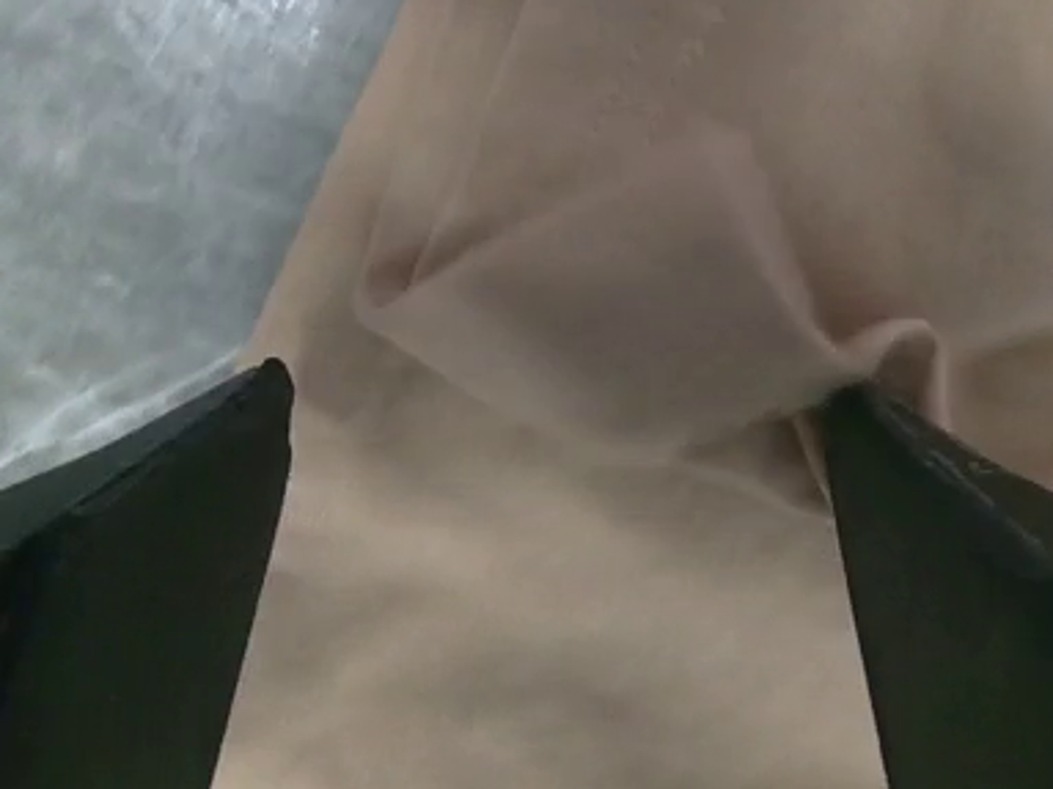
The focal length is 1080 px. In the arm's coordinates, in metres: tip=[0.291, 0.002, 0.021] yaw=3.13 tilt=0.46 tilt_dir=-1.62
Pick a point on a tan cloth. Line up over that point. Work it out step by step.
Tan cloth: pixel (809, 70)
Going straight down, the gripper lands at: (559, 384)
Gap right in the picture ≈ 0.031 m
Gap up in the picture ≈ 0.044 m
Picture right, in the arm's axes = (cos(yaw), sin(yaw)) = (cos(3.13), sin(3.13)) = (-1.000, 0.012)
Picture up, in the arm's axes = (-sin(yaw), cos(yaw)) = (-0.012, -1.000)
Move = gap right * picture right + gap up * picture up = 0.031 * (-1.000, 0.012) + 0.044 * (-0.012, -1.000) = (-0.032, -0.044) m
New position = tip + move = (0.291, 0.002) + (-0.032, -0.044) = (0.259, -0.042) m
Length of the move = sqrt((-0.032)^2 + (-0.044)^2) = 0.054 m
Lined up before moving (within 0.02 m)? 0.054 >= 0.02, so no
